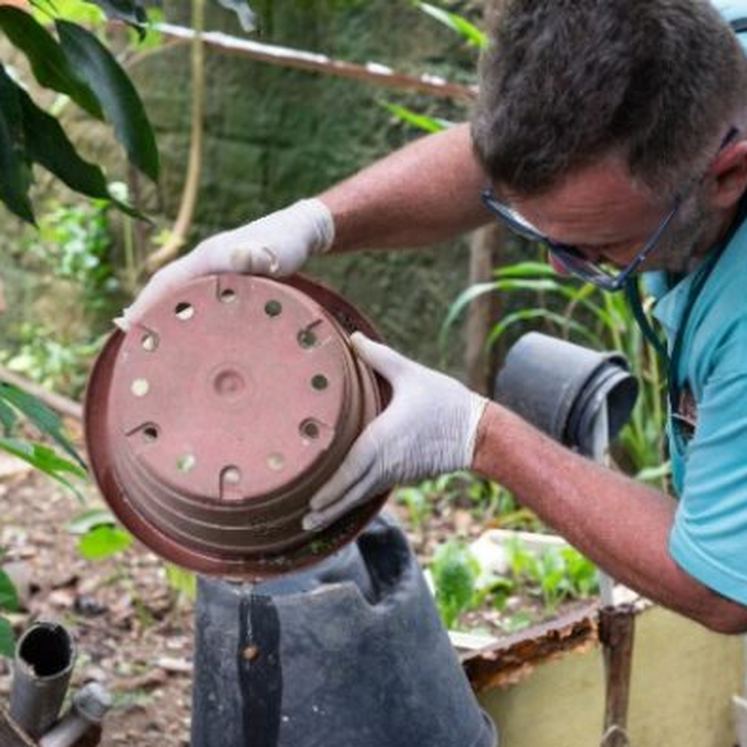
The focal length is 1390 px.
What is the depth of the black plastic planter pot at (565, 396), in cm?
205.1
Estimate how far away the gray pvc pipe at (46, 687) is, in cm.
165.9
